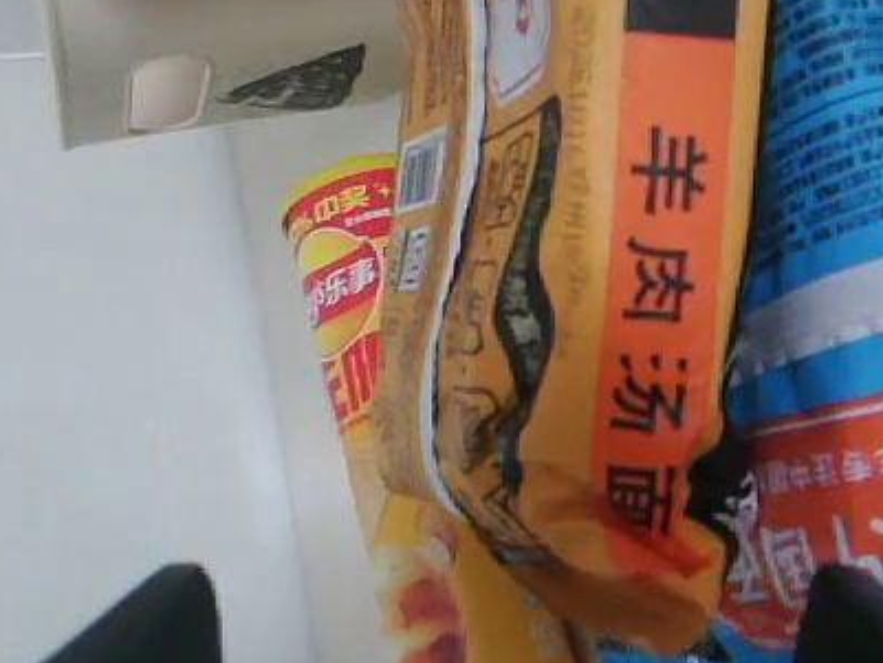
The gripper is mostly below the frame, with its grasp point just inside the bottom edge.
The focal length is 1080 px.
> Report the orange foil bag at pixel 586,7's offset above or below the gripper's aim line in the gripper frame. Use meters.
up by 0.064 m
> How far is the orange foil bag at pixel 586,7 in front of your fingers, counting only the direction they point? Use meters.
0.056 m
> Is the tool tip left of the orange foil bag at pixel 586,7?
yes
